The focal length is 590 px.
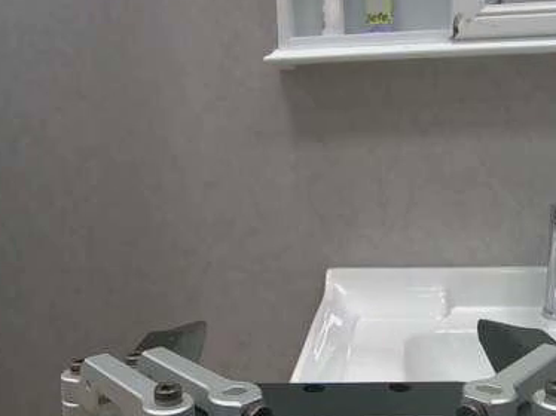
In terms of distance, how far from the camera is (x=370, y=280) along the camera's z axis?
1.051m

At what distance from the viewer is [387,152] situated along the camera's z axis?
1036 mm

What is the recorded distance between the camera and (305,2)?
101.9cm

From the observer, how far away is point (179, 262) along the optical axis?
1.143 meters

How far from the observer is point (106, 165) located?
1.141 m

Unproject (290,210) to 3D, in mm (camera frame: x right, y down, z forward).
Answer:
(24, 4, 1086)

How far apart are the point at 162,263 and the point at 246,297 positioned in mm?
175

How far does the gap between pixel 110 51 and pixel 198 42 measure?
17.0 centimetres

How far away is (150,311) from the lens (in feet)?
3.840

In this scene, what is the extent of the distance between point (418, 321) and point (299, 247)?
10.16 inches

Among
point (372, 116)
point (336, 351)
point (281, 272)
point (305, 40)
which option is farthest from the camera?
point (281, 272)

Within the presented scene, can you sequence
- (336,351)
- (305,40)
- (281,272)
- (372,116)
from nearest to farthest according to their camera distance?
1. (336,351)
2. (305,40)
3. (372,116)
4. (281,272)

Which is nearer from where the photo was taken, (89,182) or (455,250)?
(455,250)

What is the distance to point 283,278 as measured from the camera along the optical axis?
1.110 m

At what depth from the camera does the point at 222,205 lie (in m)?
1.110

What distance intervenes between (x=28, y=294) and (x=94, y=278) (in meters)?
0.149

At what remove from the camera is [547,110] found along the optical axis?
974 millimetres

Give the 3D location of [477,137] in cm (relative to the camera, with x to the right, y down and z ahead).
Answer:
(35.0, -12.4, 100.3)

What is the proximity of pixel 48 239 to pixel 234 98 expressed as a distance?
471 millimetres

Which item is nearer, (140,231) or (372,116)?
(372,116)

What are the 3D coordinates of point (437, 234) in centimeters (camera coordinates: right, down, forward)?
(28.9, 4.7, 104.2)

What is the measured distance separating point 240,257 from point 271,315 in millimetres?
126

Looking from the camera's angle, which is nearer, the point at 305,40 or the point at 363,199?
the point at 305,40
